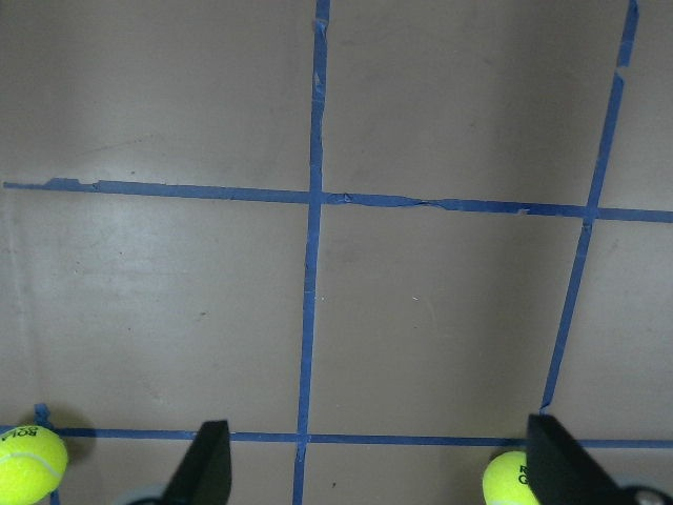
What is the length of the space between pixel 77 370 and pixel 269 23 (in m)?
0.34

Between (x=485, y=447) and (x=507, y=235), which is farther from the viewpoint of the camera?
(x=485, y=447)

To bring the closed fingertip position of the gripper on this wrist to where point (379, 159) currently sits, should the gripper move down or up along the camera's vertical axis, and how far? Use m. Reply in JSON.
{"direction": "up", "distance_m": 0.133}

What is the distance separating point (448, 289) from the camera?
0.43 meters

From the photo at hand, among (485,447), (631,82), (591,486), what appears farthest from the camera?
(485,447)

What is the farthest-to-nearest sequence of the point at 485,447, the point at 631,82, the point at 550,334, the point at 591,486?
1. the point at 485,447
2. the point at 550,334
3. the point at 631,82
4. the point at 591,486

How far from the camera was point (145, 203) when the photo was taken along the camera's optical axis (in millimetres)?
398

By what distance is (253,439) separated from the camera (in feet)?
1.55

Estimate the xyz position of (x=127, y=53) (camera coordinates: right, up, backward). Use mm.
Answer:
(-161, 147, -363)

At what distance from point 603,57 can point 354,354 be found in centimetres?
32.2

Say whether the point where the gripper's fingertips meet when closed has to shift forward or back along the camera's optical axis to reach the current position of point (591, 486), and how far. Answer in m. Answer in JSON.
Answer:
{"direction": "back", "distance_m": 0.050}

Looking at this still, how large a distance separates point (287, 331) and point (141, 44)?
0.26 metres

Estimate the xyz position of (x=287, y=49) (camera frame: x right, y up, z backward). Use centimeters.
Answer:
(-4.2, 15.1, -36.7)

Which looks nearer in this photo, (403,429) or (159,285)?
(159,285)

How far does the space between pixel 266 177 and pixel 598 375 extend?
1.205 feet

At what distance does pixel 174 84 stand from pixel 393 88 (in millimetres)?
169

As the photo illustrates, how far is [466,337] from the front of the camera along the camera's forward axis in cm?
45.0

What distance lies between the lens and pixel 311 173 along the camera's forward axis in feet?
1.30

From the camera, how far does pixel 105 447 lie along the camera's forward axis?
1.536ft

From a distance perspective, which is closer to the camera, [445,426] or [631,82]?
[631,82]

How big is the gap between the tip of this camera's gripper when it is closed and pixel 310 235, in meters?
0.27

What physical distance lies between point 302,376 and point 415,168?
0.709 ft

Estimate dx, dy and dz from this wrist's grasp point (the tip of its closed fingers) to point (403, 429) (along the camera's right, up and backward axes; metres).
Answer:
(0.049, -0.118, -0.319)

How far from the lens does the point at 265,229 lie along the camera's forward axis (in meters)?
0.41

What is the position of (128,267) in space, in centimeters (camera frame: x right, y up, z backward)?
(-18.2, -1.6, -41.4)

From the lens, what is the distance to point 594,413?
19.09 inches

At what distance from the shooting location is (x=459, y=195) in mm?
409
